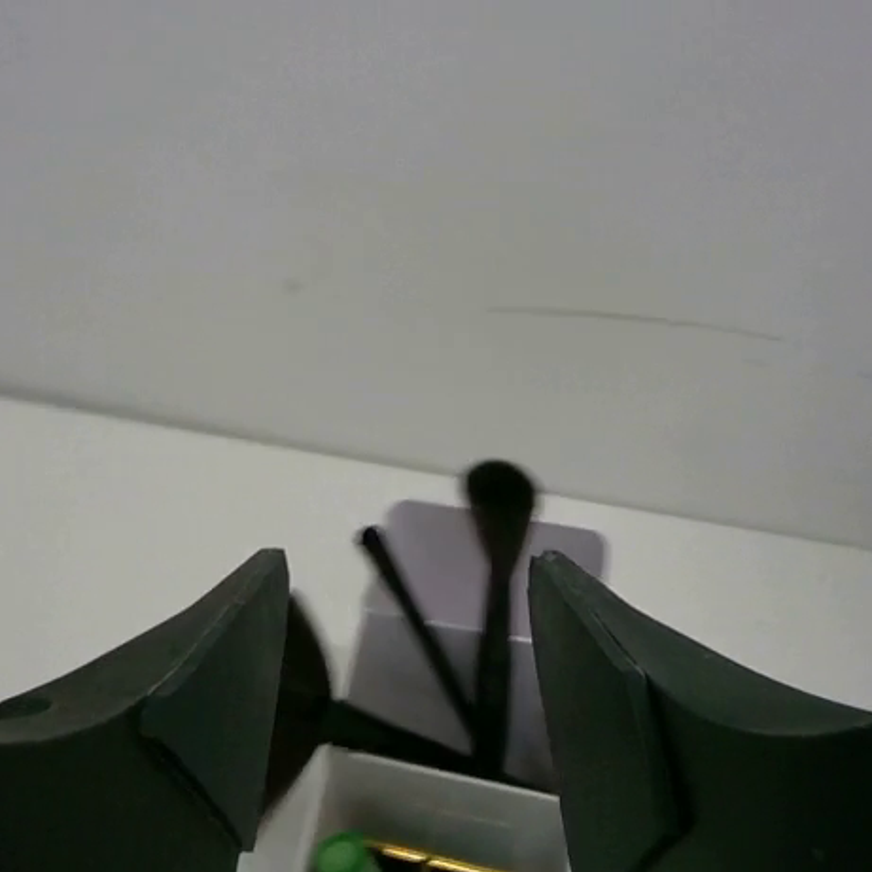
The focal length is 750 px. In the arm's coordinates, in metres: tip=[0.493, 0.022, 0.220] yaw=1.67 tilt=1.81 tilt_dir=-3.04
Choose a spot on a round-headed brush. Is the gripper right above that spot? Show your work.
Round-headed brush: pixel (498, 570)
Spot straight below the gripper: below the image
Gap right in the image ≈ 0.032 m
Gap up in the image ≈ 0.084 m
Image right, in the arm's axes = (cos(yaw), sin(yaw)) = (cos(1.67), sin(1.67)) = (-0.099, 0.995)
Image up, in the arm's axes = (-sin(yaw), cos(yaw)) = (-0.995, -0.099)
Move = gap right × image right + gap up × image up = 0.032 × (-0.099, 0.995) + 0.084 × (-0.995, -0.099) = (-0.087, 0.024) m
New position = tip + move = (0.493, 0.022) + (-0.087, 0.024) = (0.406, 0.046) m
Distance to move = √((-0.087)² + 0.024²) = 0.090 m
Lined up (within 0.02 m)? 0.090 ≥ 0.02, so no
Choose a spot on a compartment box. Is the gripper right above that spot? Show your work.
Compartment box: pixel (456, 784)
Spot straight below the gripper: below the image
Gap right in the image ≈ 0.018 m
Gap up in the image ≈ 0.042 m
Image right, in the arm's axes = (cos(yaw), sin(yaw)) = (cos(1.67), sin(1.67)) = (-0.099, 0.995)
Image up, in the arm's axes = (-sin(yaw), cos(yaw)) = (-0.995, -0.099)
Move = gap right × image right + gap up × image up = 0.018 × (-0.099, 0.995) + 0.042 × (-0.995, -0.099) = (-0.044, 0.014) m
New position = tip + move = (0.493, 0.022) + (-0.044, 0.014) = (0.449, 0.036) m
Distance to move = √((-0.044)² + 0.014²) = 0.046 m
Lined up (within 0.02 m)? 0.046 ≥ 0.02, so no
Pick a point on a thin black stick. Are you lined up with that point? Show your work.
Thin black stick: pixel (418, 627)
Spot straight below the gripper: below the image
Gap right in the image ≈ 0.005 m
Gap up in the image ≈ 0.092 m
Image right, in the arm's axes = (cos(yaw), sin(yaw)) = (cos(1.67), sin(1.67)) = (-0.099, 0.995)
Image up, in the arm's axes = (-sin(yaw), cos(yaw)) = (-0.995, -0.099)
Move = gap right × image right + gap up × image up = 0.005 × (-0.099, 0.995) + 0.092 × (-0.995, -0.099) = (-0.092, -0.004) m
New position = tip + move = (0.493, 0.022) + (-0.092, -0.004) = (0.401, 0.018) m
Distance to move = √((-0.092)² + (-0.004)²) = 0.092 m
Lined up (within 0.02 m)? 0.092 ≥ 0.02, so no
